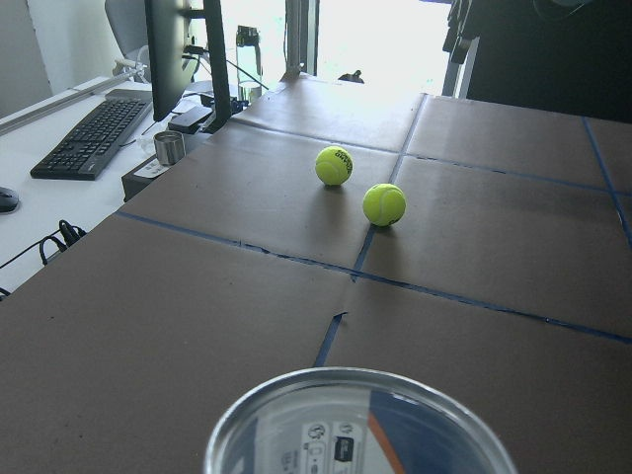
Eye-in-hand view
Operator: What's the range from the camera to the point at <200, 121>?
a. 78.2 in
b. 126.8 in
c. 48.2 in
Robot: c
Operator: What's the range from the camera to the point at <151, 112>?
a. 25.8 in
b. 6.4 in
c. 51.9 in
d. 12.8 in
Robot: c
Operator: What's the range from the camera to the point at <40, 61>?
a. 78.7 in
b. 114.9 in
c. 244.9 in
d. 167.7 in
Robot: a
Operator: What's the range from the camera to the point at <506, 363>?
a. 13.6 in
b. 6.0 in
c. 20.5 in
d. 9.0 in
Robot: c
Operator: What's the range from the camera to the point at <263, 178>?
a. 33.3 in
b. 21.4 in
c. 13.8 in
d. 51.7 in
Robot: a
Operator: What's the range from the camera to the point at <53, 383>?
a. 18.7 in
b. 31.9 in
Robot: a
